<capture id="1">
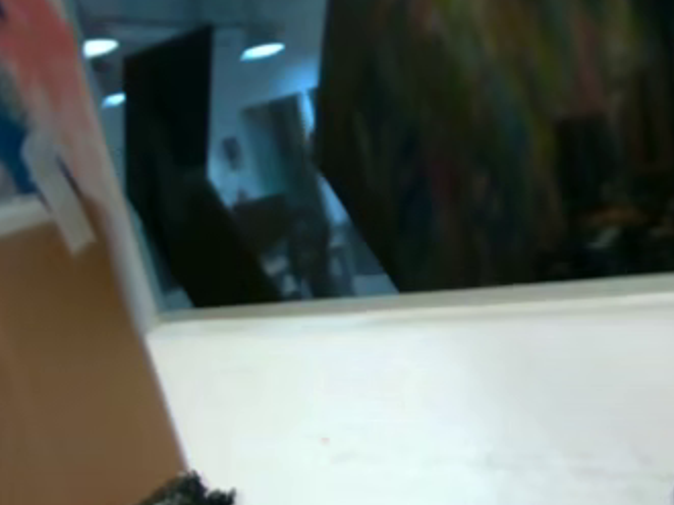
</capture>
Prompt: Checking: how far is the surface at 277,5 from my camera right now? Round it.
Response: 94 centimeters.

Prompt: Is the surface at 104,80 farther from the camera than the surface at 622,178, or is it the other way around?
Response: The surface at 104,80.

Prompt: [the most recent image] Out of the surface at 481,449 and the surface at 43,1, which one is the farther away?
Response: The surface at 43,1.

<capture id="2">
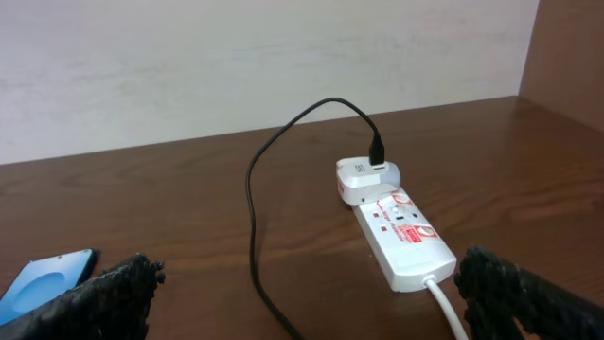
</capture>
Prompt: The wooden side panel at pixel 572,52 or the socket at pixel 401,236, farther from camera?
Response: The wooden side panel.

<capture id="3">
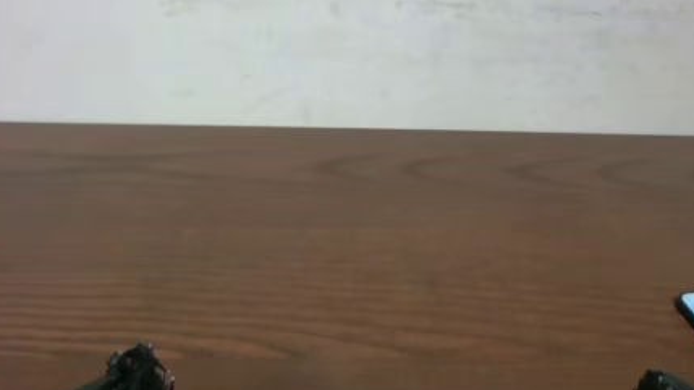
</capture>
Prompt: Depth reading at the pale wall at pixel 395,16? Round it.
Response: 56 centimeters.

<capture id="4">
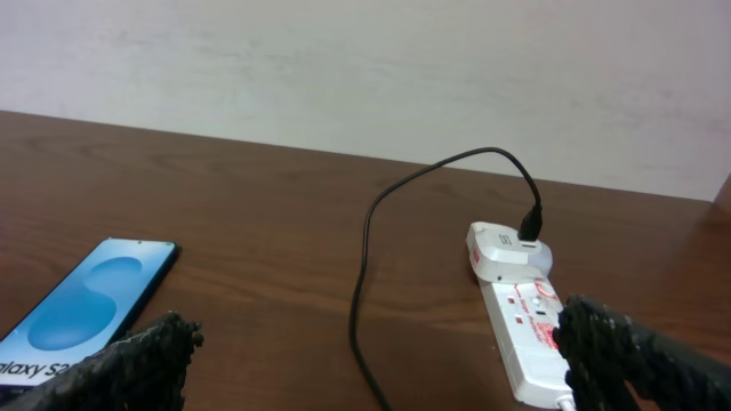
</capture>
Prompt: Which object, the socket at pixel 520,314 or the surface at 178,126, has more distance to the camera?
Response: The surface at 178,126.

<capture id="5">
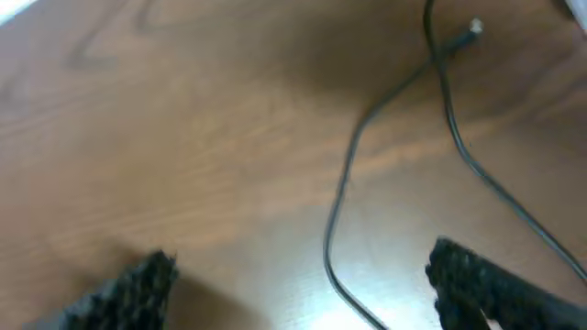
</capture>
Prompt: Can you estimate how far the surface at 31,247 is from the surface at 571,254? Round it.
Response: 53 centimeters.

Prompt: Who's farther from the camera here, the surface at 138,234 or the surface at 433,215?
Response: The surface at 138,234.

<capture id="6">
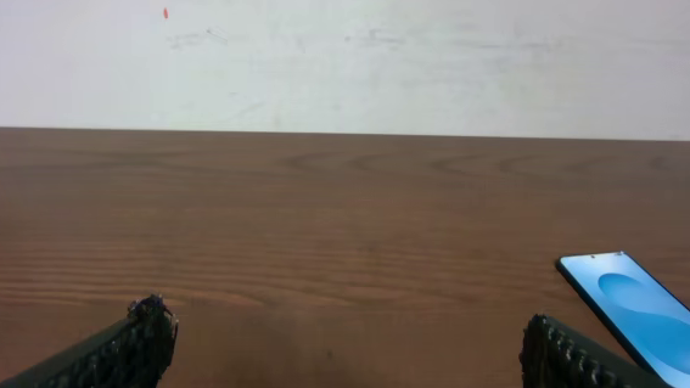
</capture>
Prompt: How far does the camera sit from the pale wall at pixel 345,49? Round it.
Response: 56 centimeters.

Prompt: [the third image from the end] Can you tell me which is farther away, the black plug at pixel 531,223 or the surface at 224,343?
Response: The black plug at pixel 531,223.

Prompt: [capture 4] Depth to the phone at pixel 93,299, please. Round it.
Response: 30 centimeters.

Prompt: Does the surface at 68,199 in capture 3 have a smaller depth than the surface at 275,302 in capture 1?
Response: Yes.

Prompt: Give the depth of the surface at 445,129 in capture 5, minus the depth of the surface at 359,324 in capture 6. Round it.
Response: -6 centimeters.

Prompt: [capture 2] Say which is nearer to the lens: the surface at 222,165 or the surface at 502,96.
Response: The surface at 222,165.

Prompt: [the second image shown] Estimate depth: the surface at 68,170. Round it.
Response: 55 centimeters.

